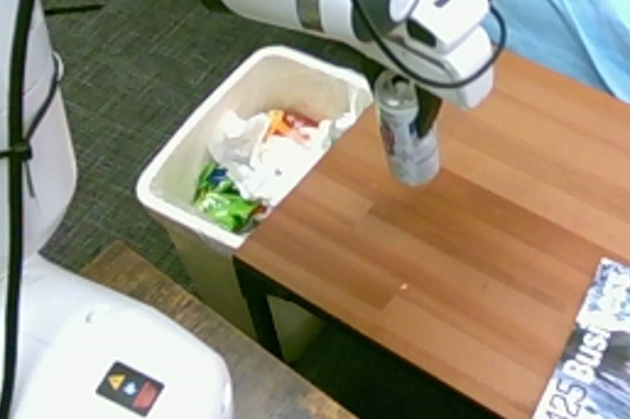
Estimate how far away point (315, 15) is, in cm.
73.5
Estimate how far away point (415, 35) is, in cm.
84.1
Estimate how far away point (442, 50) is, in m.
0.831
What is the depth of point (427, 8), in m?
0.832
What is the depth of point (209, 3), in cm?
76.6
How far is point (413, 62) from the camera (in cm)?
90.2
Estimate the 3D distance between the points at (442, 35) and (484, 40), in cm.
5.3
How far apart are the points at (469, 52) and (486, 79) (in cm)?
4.3
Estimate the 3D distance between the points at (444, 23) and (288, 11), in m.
0.149
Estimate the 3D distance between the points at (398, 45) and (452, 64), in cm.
7.6
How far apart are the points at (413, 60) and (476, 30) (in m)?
0.075
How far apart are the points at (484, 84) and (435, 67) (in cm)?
4.7
